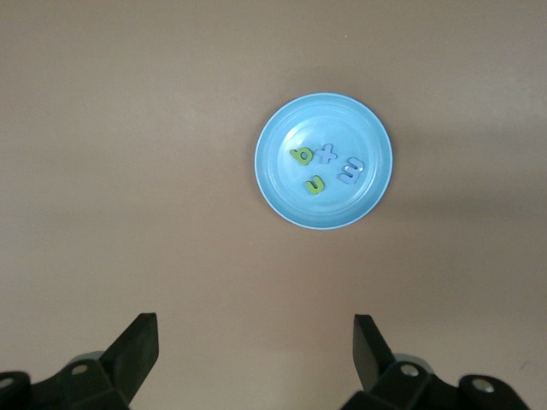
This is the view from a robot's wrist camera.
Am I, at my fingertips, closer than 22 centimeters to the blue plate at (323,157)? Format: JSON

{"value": false}

